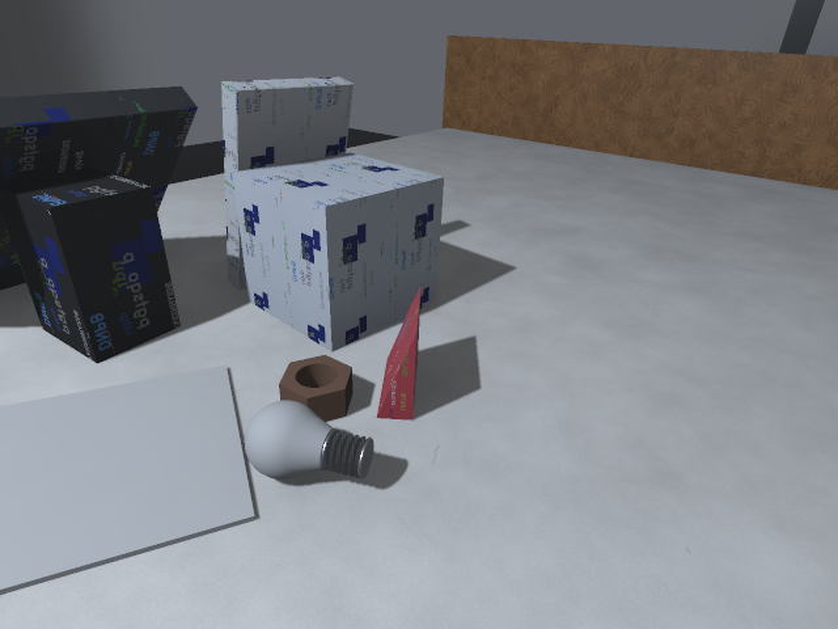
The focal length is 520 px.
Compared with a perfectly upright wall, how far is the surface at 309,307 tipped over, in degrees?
0
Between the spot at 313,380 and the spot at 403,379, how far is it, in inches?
2
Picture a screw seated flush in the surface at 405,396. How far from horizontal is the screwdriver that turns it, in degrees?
0
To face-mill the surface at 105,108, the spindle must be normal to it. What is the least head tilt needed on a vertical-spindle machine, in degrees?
40
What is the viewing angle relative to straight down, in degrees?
61
